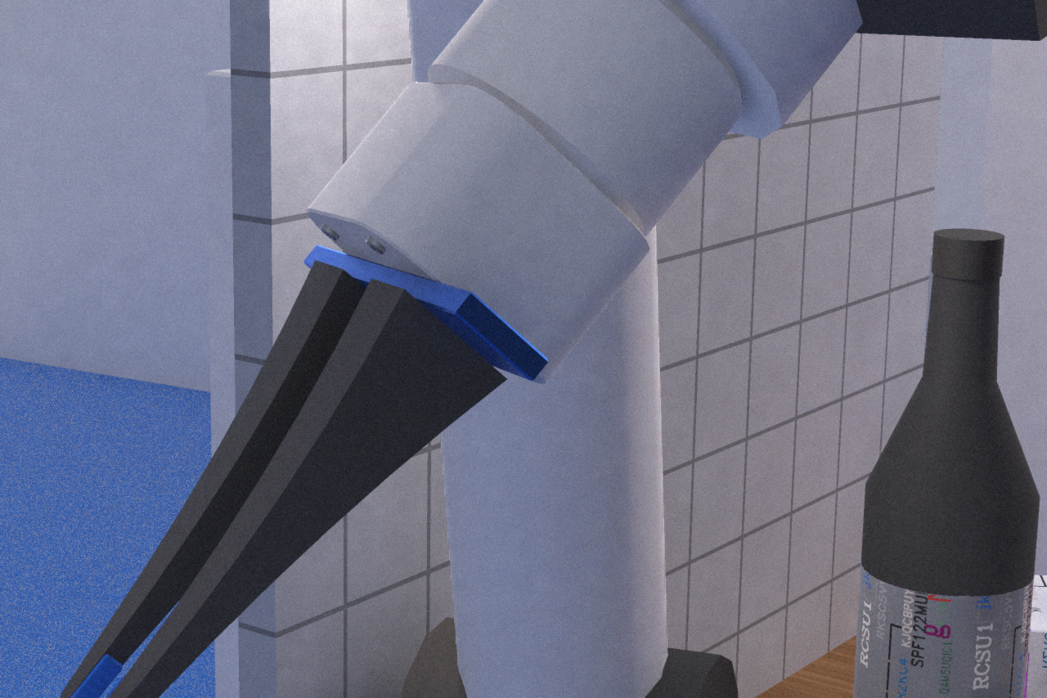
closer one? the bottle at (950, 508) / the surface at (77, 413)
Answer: the bottle at (950, 508)
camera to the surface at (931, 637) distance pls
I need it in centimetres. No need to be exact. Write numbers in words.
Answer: ninety-one centimetres
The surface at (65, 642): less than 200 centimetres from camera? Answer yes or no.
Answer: no
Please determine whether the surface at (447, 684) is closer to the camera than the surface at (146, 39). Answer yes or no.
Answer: yes
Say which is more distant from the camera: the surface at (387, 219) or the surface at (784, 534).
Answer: the surface at (784, 534)
